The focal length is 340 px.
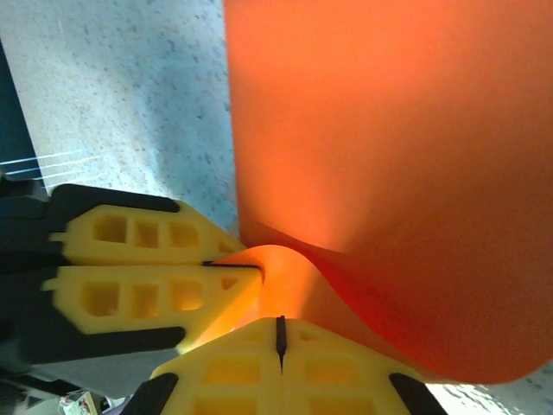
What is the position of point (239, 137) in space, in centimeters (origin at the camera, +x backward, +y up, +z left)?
(-11.4, 2.5, 1.3)

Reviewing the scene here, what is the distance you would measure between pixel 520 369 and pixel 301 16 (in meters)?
0.090

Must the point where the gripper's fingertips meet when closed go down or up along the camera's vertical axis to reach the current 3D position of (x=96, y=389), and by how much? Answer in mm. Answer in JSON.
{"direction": "down", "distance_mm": 20}

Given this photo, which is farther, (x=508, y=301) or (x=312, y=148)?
(x=312, y=148)

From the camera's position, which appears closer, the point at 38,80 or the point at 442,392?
the point at 442,392

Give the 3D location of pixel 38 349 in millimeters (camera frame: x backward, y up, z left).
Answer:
(-80, -33, 57)

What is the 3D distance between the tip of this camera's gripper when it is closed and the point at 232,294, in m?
0.023

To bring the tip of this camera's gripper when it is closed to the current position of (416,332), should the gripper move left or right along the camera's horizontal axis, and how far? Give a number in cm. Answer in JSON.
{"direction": "right", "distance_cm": 3.3}

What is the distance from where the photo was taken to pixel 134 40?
0.154 metres

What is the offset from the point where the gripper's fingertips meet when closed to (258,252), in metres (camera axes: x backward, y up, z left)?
(-0.020, 0.021, 0.008)

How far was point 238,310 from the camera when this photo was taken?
4.47 inches

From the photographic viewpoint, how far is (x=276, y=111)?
98 mm

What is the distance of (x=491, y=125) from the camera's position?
0.058 meters

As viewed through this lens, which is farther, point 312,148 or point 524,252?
point 312,148

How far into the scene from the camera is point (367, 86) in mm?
74

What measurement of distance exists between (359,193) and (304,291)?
0.039 meters

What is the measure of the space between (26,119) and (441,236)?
2.029ft

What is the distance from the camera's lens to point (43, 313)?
0.085m

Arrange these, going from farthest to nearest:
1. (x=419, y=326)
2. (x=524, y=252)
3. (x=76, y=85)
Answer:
(x=76, y=85)
(x=419, y=326)
(x=524, y=252)

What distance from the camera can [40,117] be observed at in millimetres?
407

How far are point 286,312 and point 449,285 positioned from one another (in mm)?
55

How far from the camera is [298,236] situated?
10.6 centimetres

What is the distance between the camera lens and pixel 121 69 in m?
0.175

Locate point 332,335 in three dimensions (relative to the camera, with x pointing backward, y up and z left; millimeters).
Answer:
(-78, -29, -13)

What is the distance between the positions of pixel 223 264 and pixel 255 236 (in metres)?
0.017

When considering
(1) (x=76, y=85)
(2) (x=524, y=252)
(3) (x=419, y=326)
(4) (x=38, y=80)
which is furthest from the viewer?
(4) (x=38, y=80)

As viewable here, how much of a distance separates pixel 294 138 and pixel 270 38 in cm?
2.7
